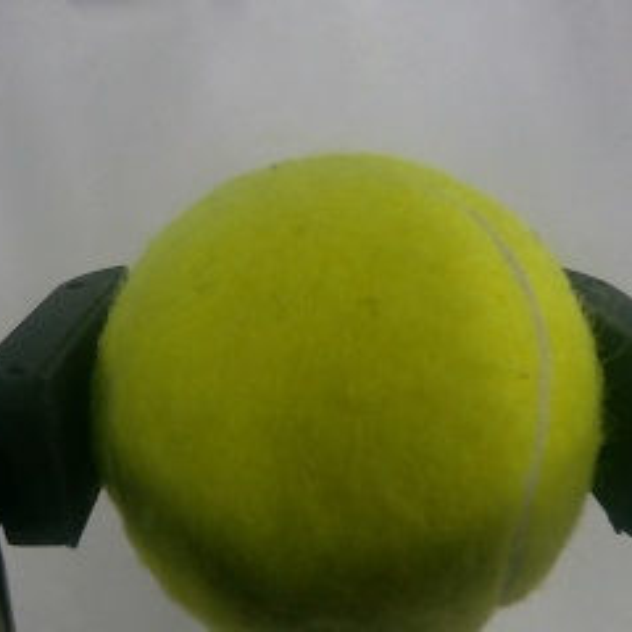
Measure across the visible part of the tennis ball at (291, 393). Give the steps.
Actual span ≈ 6.6 cm
Edge pixels: (96, 393), (599, 393)
Span in pixels = 599 − 96 = 503 px
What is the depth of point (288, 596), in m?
0.062
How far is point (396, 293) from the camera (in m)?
0.065
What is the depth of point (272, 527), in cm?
6.1
